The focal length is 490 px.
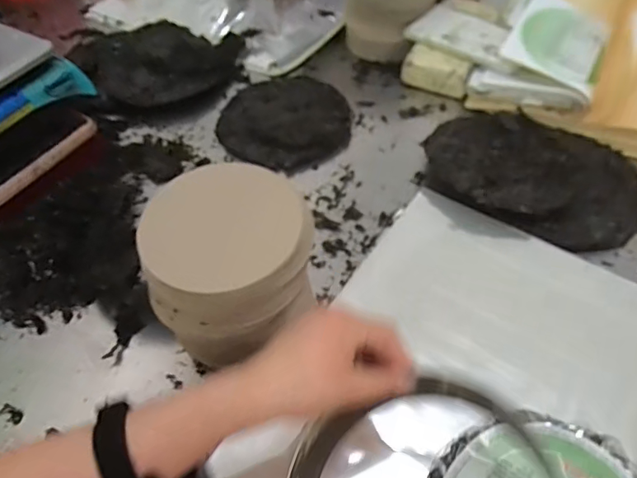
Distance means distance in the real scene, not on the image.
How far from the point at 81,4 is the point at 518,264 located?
0.952m

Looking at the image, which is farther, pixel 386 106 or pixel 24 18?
pixel 24 18

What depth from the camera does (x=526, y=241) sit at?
58.7 cm

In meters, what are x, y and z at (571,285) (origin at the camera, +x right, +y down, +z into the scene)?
(0.281, 0.052, 0.543)

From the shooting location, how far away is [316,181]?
2.177 feet

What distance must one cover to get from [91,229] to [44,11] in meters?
0.632

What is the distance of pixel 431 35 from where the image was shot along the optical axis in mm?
739

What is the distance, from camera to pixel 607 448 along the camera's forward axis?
0.380 meters

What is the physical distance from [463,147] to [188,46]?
1.595ft

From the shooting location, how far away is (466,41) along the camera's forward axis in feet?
2.390

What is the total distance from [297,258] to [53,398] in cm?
30.1

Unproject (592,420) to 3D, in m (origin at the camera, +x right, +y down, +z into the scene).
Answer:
(0.252, 0.166, 0.450)

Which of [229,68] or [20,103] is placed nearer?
[20,103]

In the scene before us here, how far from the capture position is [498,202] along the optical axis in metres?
0.565

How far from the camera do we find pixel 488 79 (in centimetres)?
70.5

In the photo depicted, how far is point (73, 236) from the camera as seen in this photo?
605 millimetres

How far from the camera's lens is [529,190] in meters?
0.575

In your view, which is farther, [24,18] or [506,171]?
[24,18]

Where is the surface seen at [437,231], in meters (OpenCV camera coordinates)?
(0.143, -0.009, 0.591)

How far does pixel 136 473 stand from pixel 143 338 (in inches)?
10.10

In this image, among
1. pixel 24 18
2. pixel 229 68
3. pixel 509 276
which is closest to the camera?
pixel 509 276

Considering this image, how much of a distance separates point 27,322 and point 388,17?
25.96 inches

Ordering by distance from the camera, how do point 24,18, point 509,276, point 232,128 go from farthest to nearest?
1. point 24,18
2. point 232,128
3. point 509,276
